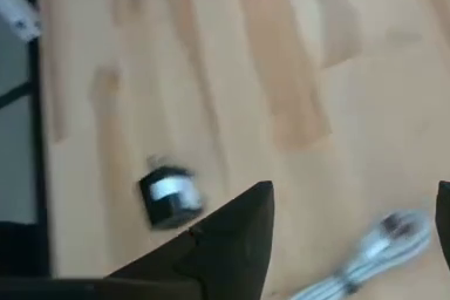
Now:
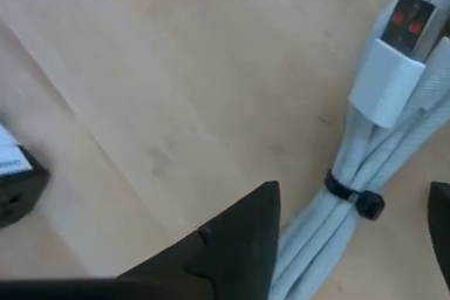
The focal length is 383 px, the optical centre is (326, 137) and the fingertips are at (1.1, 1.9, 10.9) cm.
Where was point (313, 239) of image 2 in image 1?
[318, 296]
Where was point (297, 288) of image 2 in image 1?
out of view
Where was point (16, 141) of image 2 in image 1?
[193, 190]
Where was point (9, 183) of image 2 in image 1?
[187, 211]
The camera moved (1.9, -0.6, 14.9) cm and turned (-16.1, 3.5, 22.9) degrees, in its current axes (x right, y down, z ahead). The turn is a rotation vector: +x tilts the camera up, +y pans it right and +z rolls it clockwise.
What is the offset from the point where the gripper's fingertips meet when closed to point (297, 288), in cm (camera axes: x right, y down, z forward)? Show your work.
In image 1: out of view, so can't triangulate
Depth ~ 11.2 cm
Right of the camera = (x - centre x) * depth / focal length = (297 - 326) * 11.2 / 383 = -0.8 cm
Down from the camera = (y - centre y) * depth / focal length = (288 - 137) * 11.2 / 383 = 4.4 cm
Offset = (right, down, depth) - fingertips = (-0.8, 4.4, 11.2) - (1.1, 1.9, 10.9) = (-1.9, 2.5, 0.3) cm
Between the fingers? no
